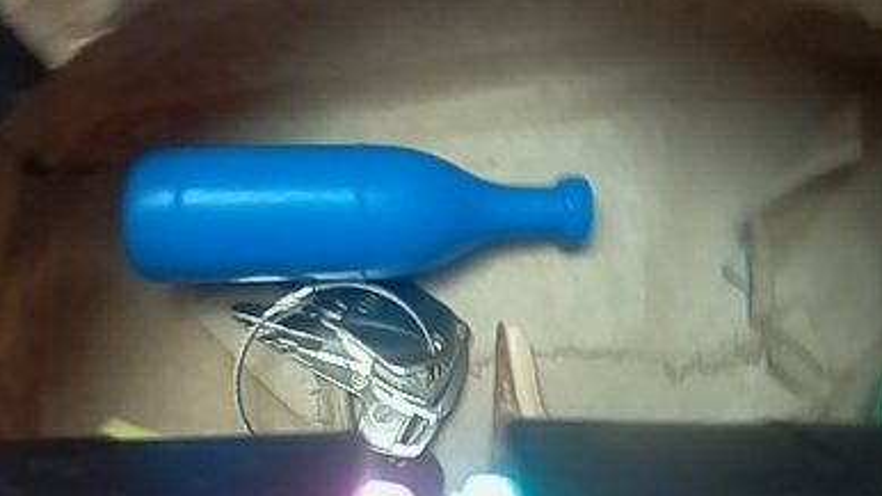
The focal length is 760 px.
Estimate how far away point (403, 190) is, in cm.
17.9
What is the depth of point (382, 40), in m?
0.203
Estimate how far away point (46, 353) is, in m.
0.204
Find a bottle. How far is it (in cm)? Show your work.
Position in the image: (211, 213)
Edges: (124, 216), (592, 208)
Size in the image = √((592 − 124)² + (216 − 208)²) = 468 px
True size ≈ 11.3 cm
Distance from the camera = focal length × true size ÷ size in the image = 760 × 11.3 ÷ 468 = 18.4 cm
